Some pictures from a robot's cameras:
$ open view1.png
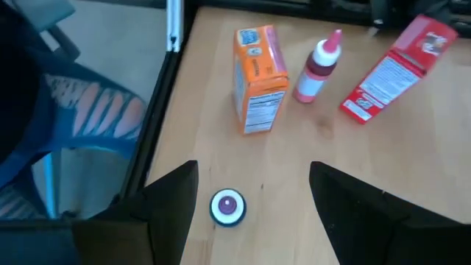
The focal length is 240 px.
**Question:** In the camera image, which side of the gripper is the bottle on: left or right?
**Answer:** right

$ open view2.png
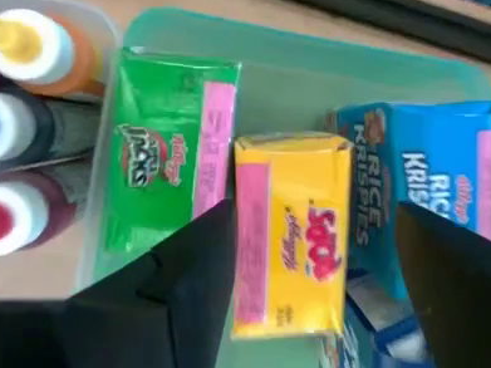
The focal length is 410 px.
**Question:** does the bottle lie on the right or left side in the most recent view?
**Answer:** left

